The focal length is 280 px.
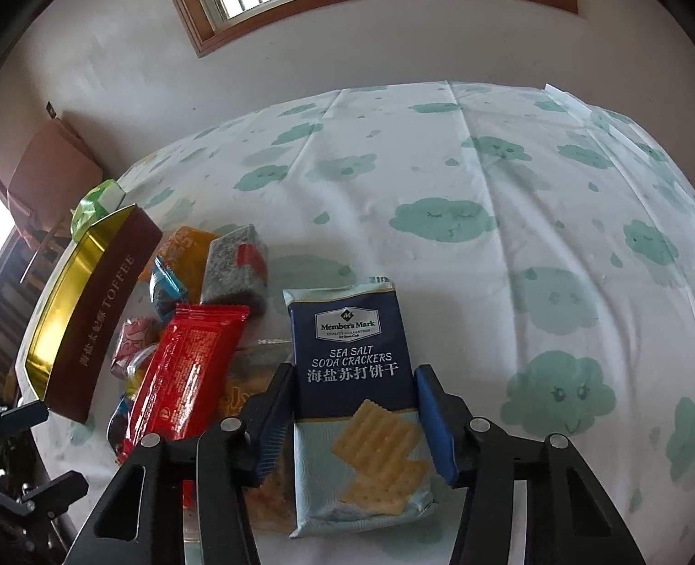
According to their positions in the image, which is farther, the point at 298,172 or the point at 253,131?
the point at 253,131

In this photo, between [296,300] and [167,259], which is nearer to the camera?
[296,300]

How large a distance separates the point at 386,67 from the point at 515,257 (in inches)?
41.15

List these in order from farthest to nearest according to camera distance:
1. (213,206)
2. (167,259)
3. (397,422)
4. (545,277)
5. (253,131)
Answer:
(253,131) → (213,206) → (167,259) → (545,277) → (397,422)

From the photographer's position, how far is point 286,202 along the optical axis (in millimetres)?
233

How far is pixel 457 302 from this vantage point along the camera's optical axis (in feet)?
0.467

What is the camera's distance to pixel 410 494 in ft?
0.256

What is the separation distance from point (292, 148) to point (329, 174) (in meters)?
0.095

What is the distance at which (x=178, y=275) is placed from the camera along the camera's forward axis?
0.186m

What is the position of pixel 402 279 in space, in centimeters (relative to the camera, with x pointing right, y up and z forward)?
(3.2, 0.2, 15.9)

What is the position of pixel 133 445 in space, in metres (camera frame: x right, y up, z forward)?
(-0.116, -0.085, 0.099)

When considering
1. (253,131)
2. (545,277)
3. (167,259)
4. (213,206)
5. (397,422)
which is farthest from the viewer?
(253,131)

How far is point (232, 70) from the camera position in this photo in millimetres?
920

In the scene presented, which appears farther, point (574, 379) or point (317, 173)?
point (317, 173)

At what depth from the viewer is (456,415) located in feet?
0.259

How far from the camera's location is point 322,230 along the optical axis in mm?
200

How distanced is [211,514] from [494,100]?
17.92 inches

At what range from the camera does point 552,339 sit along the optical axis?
0.378 feet

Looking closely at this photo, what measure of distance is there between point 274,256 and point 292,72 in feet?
3.686

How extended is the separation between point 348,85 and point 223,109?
63.7cm

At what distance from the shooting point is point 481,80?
756 millimetres

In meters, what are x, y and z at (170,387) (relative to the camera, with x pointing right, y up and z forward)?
(-0.093, -0.054, 0.119)

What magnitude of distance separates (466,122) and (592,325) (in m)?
0.249
